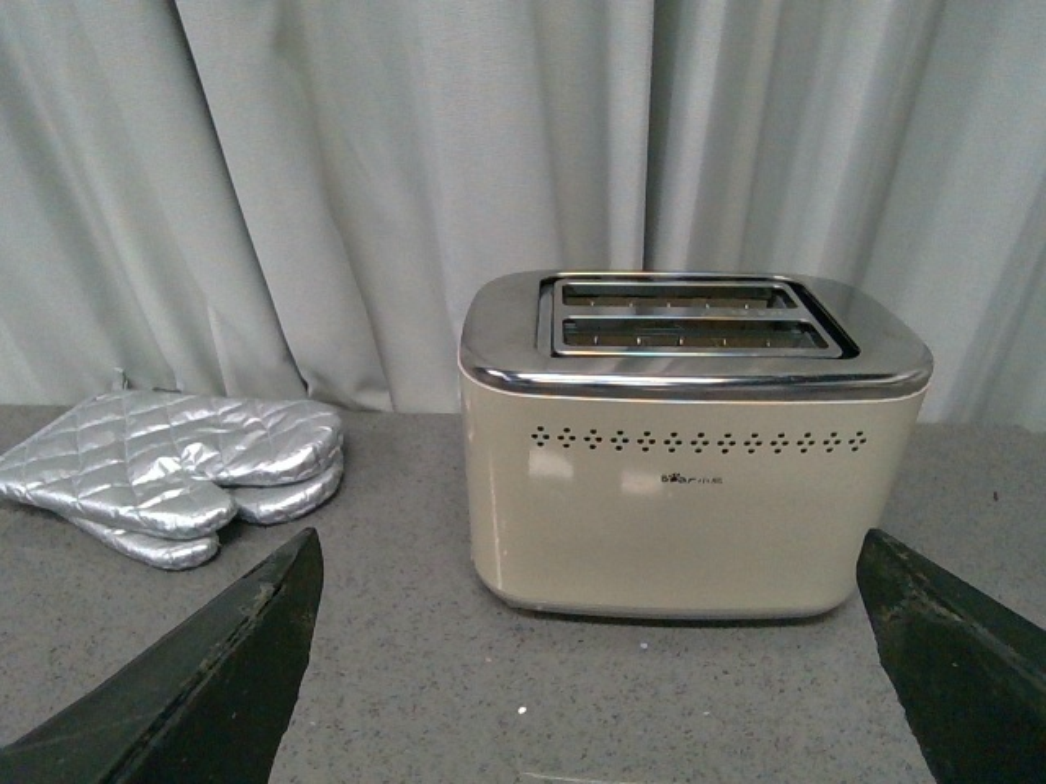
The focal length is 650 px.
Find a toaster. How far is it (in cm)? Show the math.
Location: (697, 474)
Edges: (464, 440), (902, 452)
Size in the image = √((902 − 464)² + (452 − 440)²) = 438 px
Actual size ≈ 23.0 cm
Distance from the camera = focal length × actual size ÷ size in the image = 650 × 23.0 ÷ 438 = 34.1 cm
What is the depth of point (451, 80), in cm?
45.8
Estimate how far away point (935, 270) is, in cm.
54.9
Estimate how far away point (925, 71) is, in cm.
50.5
